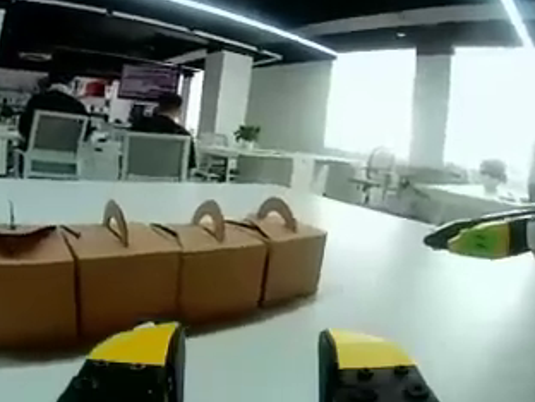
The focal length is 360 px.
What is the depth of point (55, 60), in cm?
511.1
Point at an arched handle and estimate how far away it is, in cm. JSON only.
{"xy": [210, 212], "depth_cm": 39.3}
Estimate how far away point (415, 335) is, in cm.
33.6
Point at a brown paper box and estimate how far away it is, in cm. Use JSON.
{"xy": [222, 274], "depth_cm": 34.9}
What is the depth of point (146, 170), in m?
2.429
